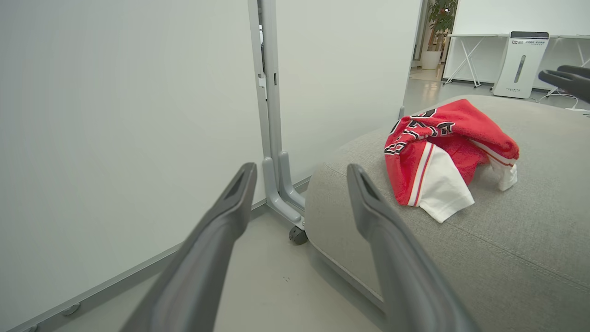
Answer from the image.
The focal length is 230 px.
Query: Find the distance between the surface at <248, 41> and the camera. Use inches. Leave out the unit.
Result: 22.0
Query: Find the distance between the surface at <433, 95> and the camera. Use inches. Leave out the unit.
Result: 103.2
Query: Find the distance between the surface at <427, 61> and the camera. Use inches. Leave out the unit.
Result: 159.3
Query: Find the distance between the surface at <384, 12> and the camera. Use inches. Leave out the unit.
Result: 34.4
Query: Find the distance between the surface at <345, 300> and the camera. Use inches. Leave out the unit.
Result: 21.2
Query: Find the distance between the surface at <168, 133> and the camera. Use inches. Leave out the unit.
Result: 19.9
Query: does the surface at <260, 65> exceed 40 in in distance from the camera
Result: No.
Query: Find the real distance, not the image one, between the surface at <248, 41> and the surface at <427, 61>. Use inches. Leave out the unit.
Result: 179.0
